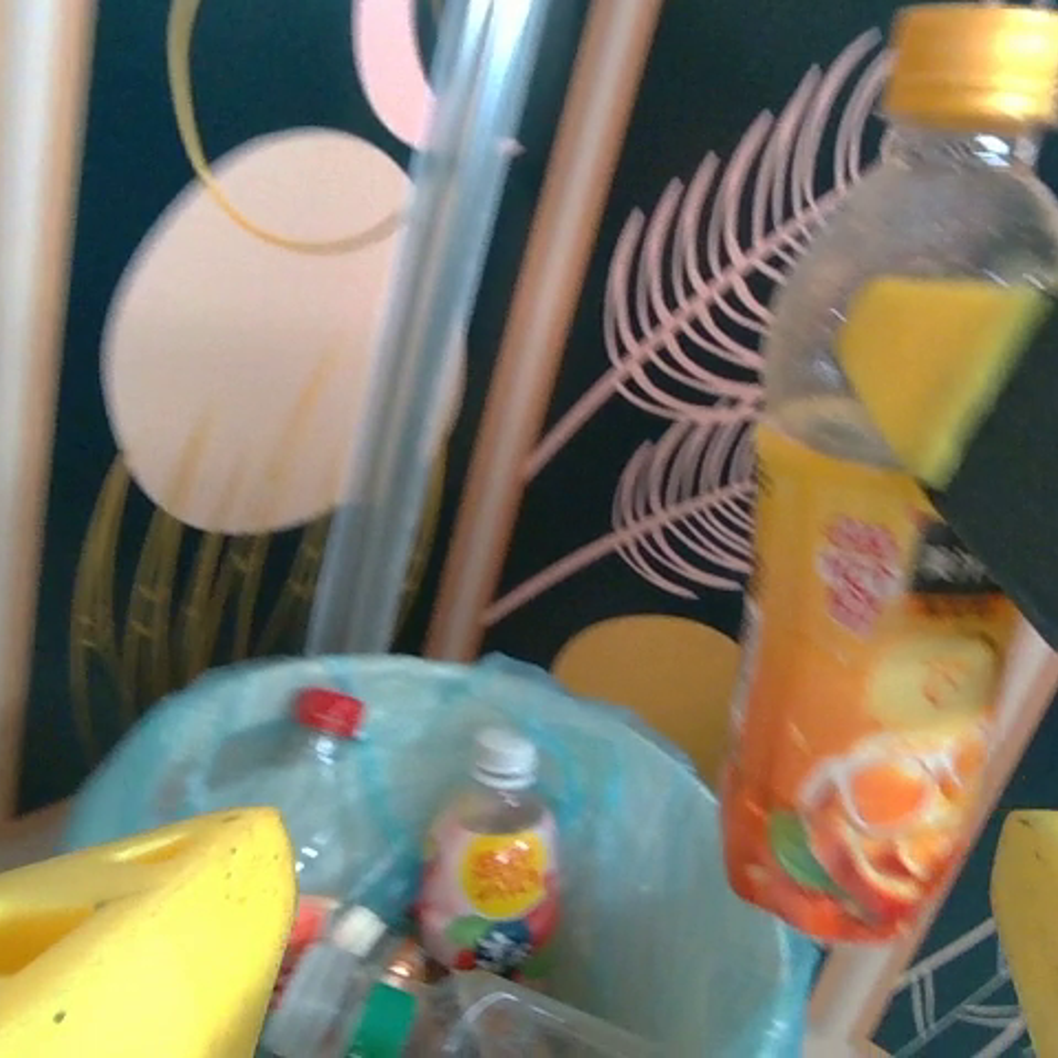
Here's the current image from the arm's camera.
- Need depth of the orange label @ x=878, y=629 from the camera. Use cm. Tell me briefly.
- 18.3 cm.
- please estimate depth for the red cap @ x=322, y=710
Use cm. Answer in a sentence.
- The red cap @ x=322, y=710 sits about 39.1 cm away.
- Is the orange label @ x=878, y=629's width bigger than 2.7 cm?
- yes
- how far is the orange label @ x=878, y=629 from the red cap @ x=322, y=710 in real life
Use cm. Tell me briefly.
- Just about 28.8 cm.
